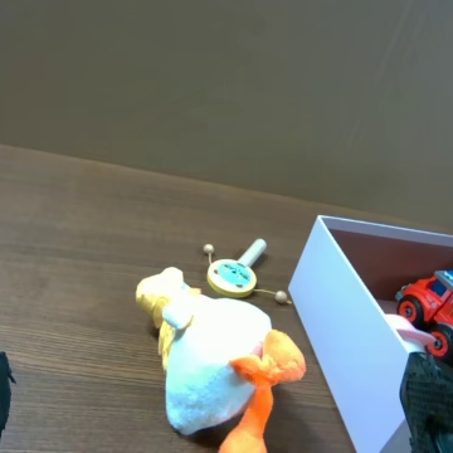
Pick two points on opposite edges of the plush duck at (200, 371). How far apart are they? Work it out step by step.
Real size ≈ 8.9 cm
Endpoints: (174, 427), (235, 300)
Apparent size = √((235 - 174)² + (427 - 300)²) = 141 px
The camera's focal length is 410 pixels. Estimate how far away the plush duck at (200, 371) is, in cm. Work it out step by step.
Depth = focal length · real size / apparent size = 410 · 8.9 / 141 = 25.9 cm
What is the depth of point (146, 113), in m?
0.569
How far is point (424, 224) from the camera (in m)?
0.673
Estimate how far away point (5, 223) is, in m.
0.418
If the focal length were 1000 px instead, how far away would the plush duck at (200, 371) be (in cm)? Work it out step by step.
Depth = focal length · real size / apparent size = 1000 · 8.9 / 141 = 63.1 cm
